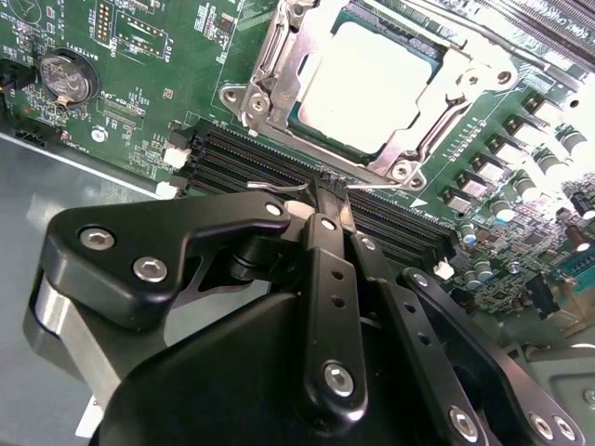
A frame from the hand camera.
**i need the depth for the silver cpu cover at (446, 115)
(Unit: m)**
0.148 m

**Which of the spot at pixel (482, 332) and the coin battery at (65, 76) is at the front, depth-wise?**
the spot at pixel (482, 332)

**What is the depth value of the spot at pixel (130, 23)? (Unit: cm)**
14.2 cm

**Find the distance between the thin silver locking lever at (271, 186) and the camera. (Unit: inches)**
6.8 in

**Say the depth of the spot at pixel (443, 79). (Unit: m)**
0.137 m

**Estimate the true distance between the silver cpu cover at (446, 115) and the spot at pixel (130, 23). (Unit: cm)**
13.0 cm

